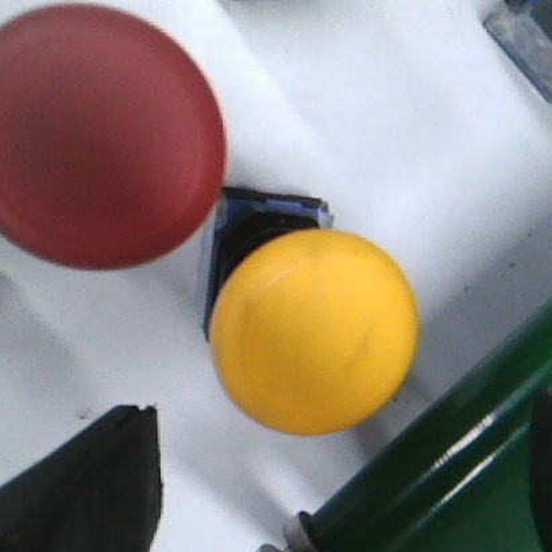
Is the yellow button at 315,324's width bigger than 3.3 inches?
A: No
B: Yes
A: No

Tell me the distance from the viewpoint to the yellow button at 315,324.
A: 9.7 inches
B: 2.1 inches
C: 4.5 inches
C: 4.5 inches

